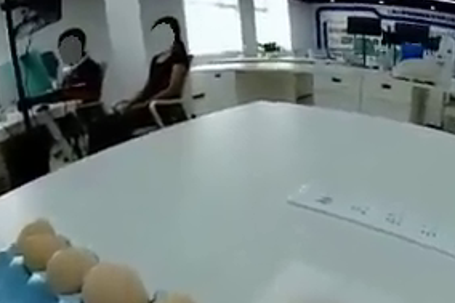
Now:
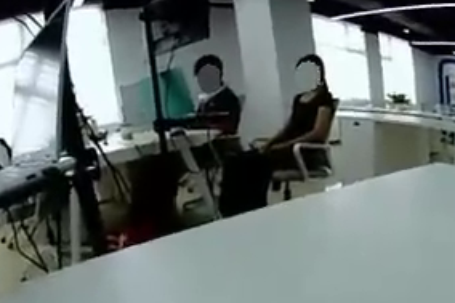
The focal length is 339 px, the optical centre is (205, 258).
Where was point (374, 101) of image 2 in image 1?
[246, 52]
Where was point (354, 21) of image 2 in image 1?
out of view
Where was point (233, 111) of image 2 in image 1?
[92, 80]
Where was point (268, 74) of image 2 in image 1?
[132, 39]
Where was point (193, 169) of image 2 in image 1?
[59, 139]
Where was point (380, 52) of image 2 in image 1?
[254, 4]
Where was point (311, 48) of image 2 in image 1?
[178, 9]
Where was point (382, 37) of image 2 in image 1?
out of view
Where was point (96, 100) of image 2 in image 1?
out of view
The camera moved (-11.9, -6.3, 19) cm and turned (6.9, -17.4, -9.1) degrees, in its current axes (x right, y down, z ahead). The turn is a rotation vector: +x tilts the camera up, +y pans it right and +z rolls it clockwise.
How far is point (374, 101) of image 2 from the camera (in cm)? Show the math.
In image 1: (246, 52)
Lens distortion: too large to triangulate
Depth: about 540.7 cm
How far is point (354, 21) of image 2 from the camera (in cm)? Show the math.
In image 1: out of view, so can't triangulate
Depth: about 462.6 cm
